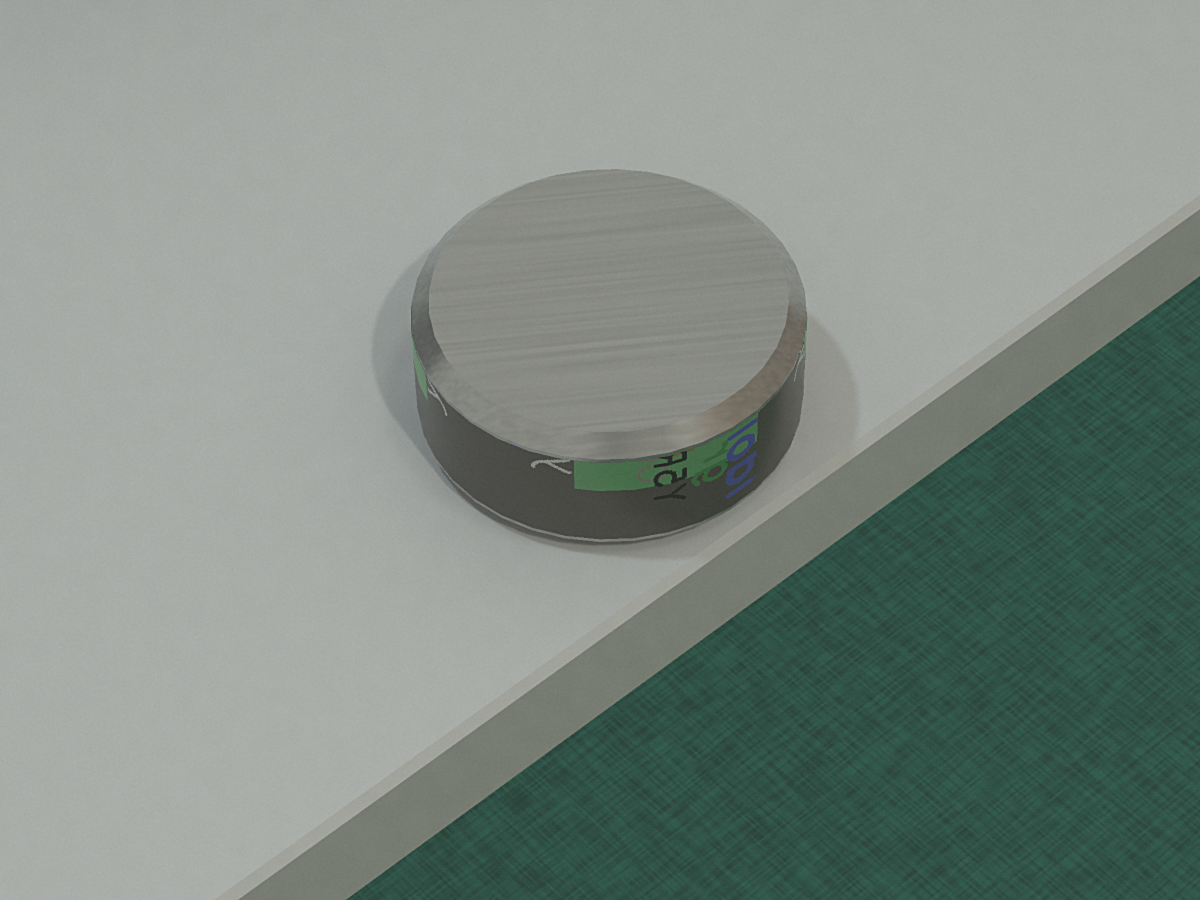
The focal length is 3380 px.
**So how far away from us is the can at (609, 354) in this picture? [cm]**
Around 71.0 centimeters.

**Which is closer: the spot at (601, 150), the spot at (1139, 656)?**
Pretty sure it's the spot at (601, 150).

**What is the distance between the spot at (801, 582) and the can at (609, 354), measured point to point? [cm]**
Around 92.0 centimeters.

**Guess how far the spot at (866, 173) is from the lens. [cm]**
I'd estimate 79.4 centimeters.

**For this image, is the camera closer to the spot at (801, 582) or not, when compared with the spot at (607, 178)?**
No

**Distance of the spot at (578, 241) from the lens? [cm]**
It's roughly 73.2 centimeters from the lens.

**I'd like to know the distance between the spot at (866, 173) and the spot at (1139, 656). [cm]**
Around 83.5 centimeters.

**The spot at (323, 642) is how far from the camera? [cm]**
Around 70.6 centimeters.

